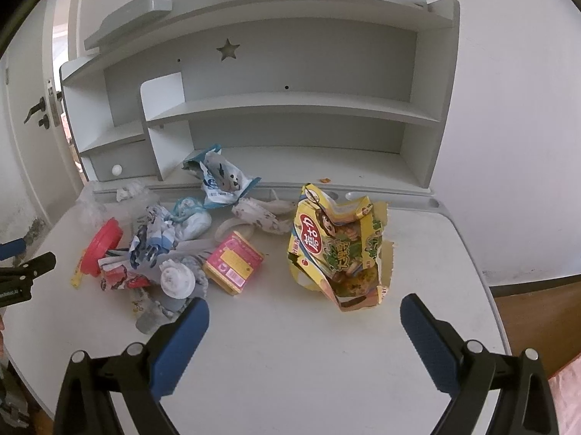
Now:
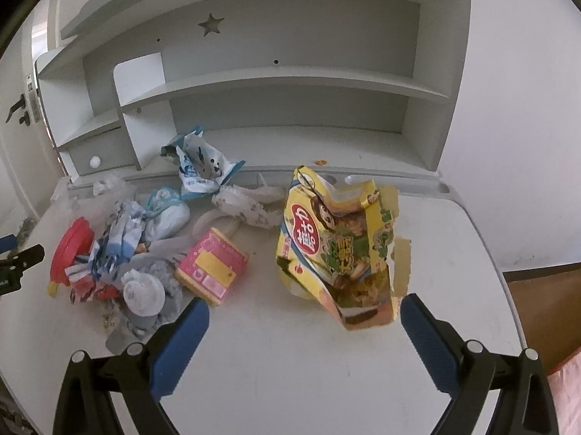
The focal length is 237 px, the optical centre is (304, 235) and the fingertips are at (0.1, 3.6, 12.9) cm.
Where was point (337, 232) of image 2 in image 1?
[336, 238]
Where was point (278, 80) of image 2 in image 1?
[289, 108]
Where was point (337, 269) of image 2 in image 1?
[336, 266]
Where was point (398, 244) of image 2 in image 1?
[384, 245]
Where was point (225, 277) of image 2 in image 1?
[244, 271]
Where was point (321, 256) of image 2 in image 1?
[323, 256]
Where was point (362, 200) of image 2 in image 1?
[357, 212]
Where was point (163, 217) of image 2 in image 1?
[190, 222]
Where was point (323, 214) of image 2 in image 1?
[325, 223]
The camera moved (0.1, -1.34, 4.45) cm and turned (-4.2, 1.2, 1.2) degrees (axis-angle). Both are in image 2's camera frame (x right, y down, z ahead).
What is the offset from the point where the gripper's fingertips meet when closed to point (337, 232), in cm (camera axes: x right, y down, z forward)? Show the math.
Same point in image 1: (336, 238)
Lens distortion: small
With the camera's turn undone = (336, 238) rotated by (4.2, -1.2, -1.2) degrees = (331, 220)
Parallax in y = 220 - 232 = -12 px
Pixels from centre = 220 - 235 = -15 px
Depth = (focal length * move down - pixels from centre * move ahead) / parallax = (237 * (-1.34) - (-15) * 4.45) / (-12) = (-317.58 - (-66.75)) / (-12) = -250.83 / (-12) = 20.9 cm
Right of the camera = (x - centre x) * depth / focal length = (337 - 304) * 20.9 / 237 = 2.9 cm
Down from the camera = (y - centre y) * depth / focal length = (232 - 235) * 20.9 / 237 = -0.3 cm
Offset = (right, down, depth) - fingertips = (2.9, -0.3, 20.9) - (0.1, 3.6, 12.9) = (2.8, -3.9, 8.0) cm
Between the fingers? no
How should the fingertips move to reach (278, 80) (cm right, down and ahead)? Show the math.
Same point in image 1: (289, 108)
Lens distortion: too large to triangulate
Depth by eye: about 24.0 cm
Right of the camera: about -3.1 cm
Down from the camera: about -18.6 cm
Offset = (right, down, depth) - fingertips = (-3.1, -18.6, 24.0) - (0.1, 3.6, 12.9) = (-3.2, -22.2, 11.1) cm
Between the fingers? no
